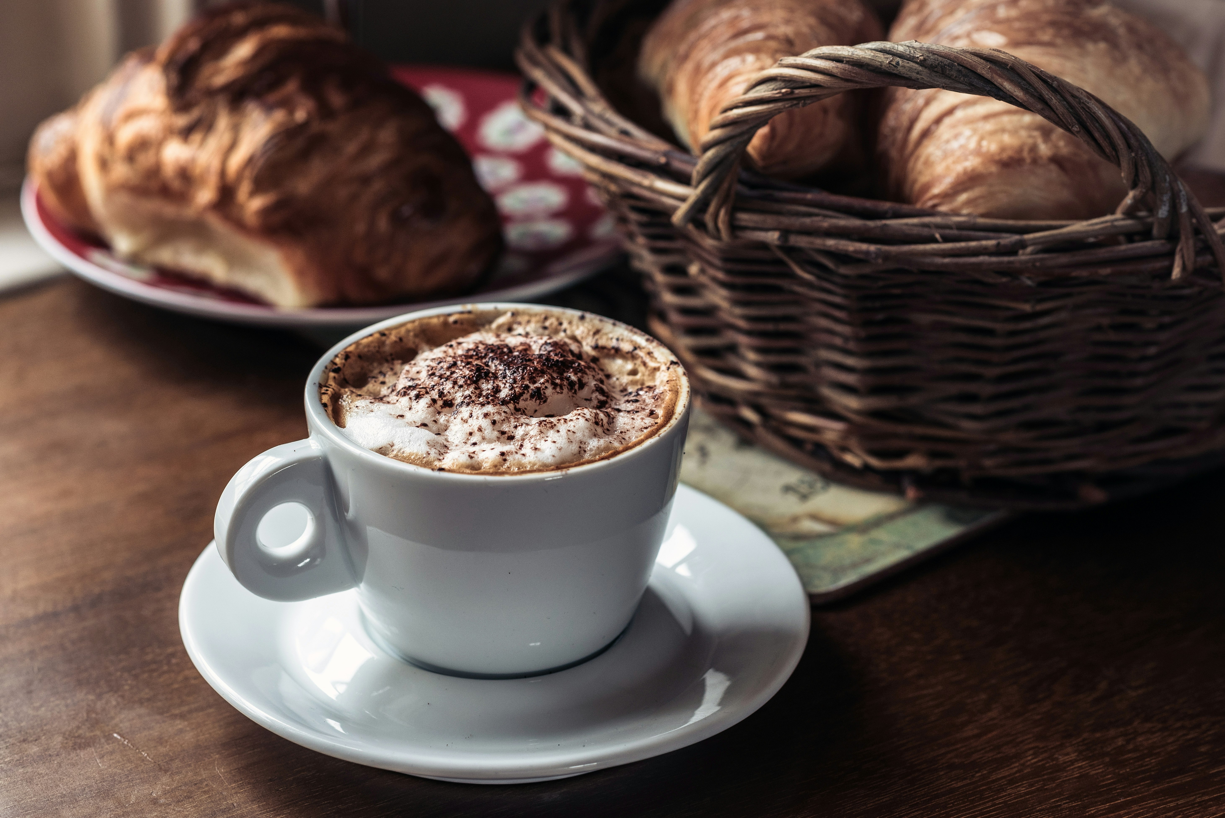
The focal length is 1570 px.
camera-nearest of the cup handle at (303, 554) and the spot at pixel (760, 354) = The cup handle at (303, 554).
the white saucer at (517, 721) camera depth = 34.6 cm.
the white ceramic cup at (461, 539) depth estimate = 33.6 cm.
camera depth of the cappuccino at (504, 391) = 35.6 cm.
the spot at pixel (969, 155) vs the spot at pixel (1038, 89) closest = The spot at pixel (1038, 89).
